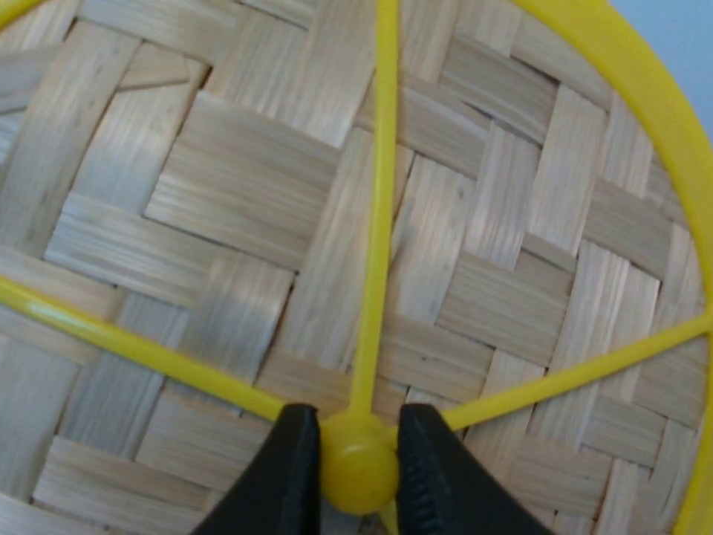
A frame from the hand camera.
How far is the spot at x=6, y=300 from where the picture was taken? 12.0 cm
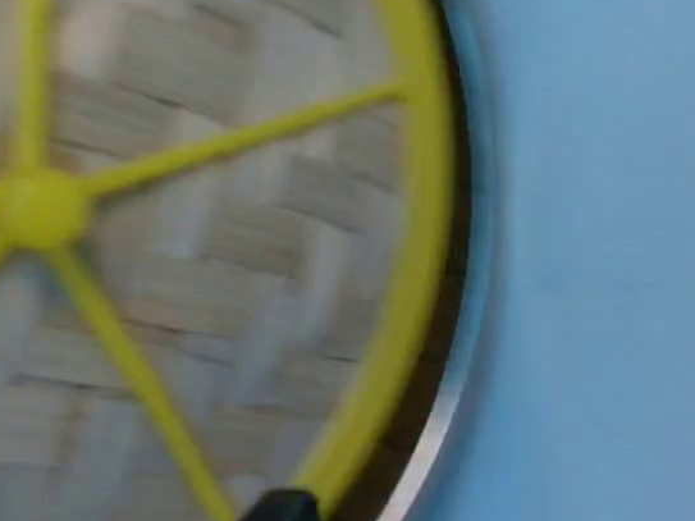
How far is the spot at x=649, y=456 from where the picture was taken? 27.3 cm
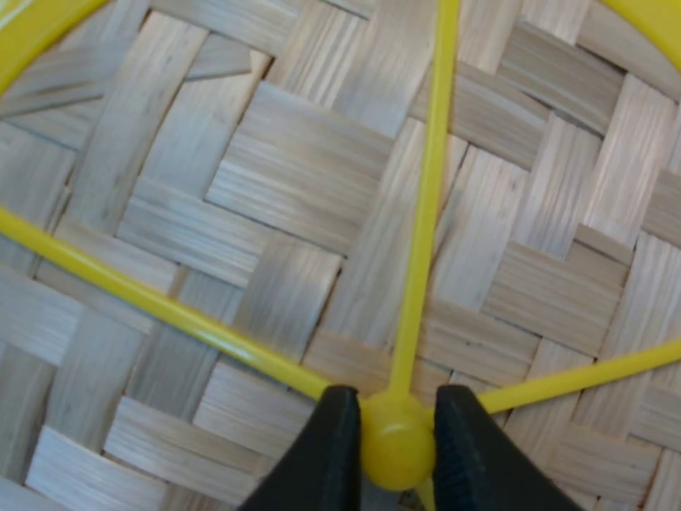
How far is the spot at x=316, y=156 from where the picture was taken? 13.1 cm
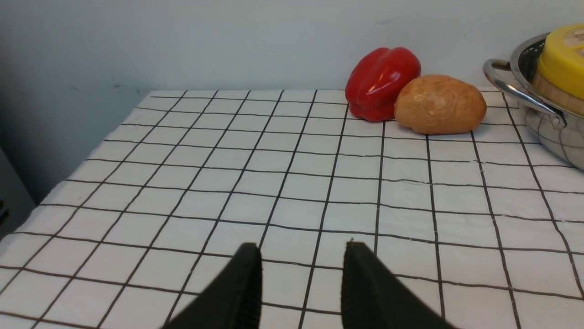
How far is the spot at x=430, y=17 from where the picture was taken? 50.6 cm
